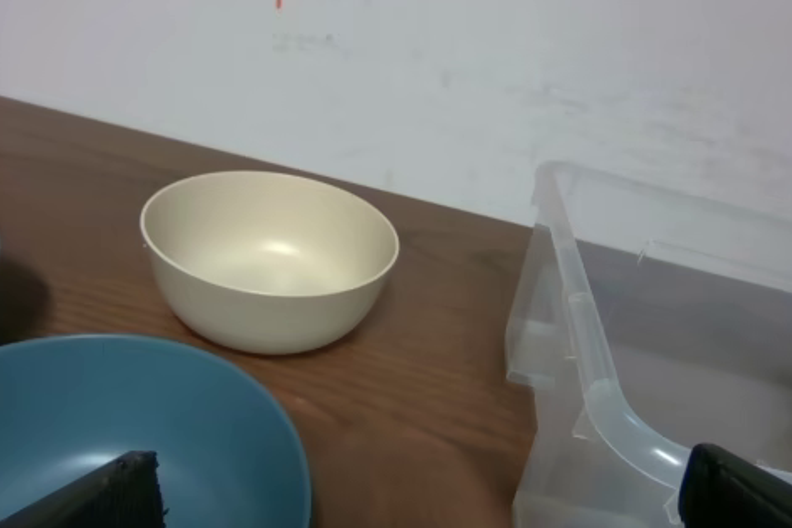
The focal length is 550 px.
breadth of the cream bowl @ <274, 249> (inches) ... 5.9
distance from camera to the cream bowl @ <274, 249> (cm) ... 44.7
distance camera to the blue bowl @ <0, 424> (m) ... 0.235
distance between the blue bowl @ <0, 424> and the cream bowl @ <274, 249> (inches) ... 9.4
